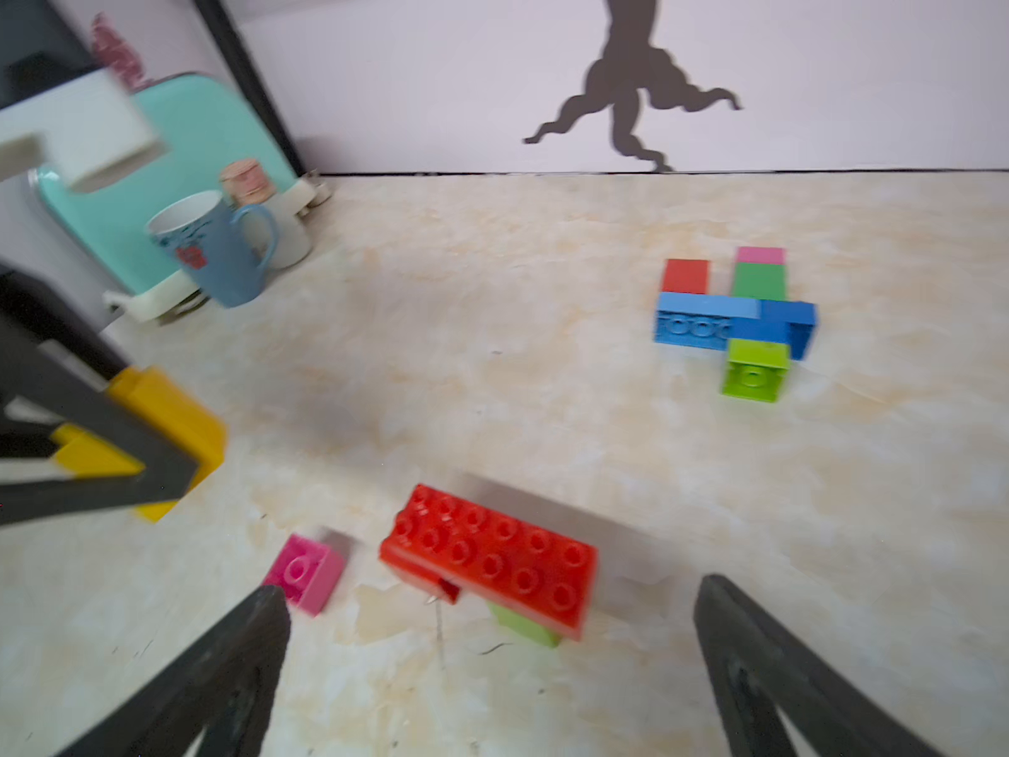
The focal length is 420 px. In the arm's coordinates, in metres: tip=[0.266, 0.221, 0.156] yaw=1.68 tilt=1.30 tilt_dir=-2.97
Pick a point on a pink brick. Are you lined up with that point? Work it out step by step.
Pink brick: at (308, 566)
Where the gripper would land if it went straight down: (562, 735)
Offset right in the picture ≈ -0.138 m
Offset up in the picture ≈ 0.072 m
Picture right, in the arm's axes = (cos(yaw), sin(yaw)) = (cos(1.68), sin(1.68)) = (-0.109, 0.994)
Picture up, in the arm's axes = (-sin(yaw), cos(yaw)) = (-0.994, -0.109)
Move = offset right · picture right + offset up · picture up = -0.138 · (-0.109, 0.994) + 0.072 · (-0.994, -0.109) = (-0.057, -0.145) m
Goal = tip + move = (0.266, 0.221) + (-0.057, -0.145) = (0.209, 0.076) m
Distance to move = √((-0.057)² + (-0.145)²) = 0.156 m
Lined up (within 0.02 m)? 0.156 ≥ 0.02, so no
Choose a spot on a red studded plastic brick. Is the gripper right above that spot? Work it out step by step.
Red studded plastic brick: at (522, 566)
Where the gripper would land if it went straight down: (562, 735)
Offset right in the picture ≈ -0.006 m
Offset up in the picture ≈ 0.046 m
Picture right, in the arm's axes = (cos(yaw), sin(yaw)) = (cos(1.68), sin(1.68)) = (-0.109, 0.994)
Picture up, in the arm's axes = (-sin(yaw), cos(yaw)) = (-0.994, -0.109)
Move = offset right · picture right + offset up · picture up = -0.006 · (-0.109, 0.994) + 0.046 · (-0.994, -0.109) = (-0.045, -0.011) m
Goal = tip + move = (0.266, 0.221) + (-0.045, -0.011) = (0.221, 0.210) m
Distance to move = √((-0.045)² + (-0.011)²) = 0.046 m
Lined up (within 0.02 m)? 0.046 ≥ 0.02, so no
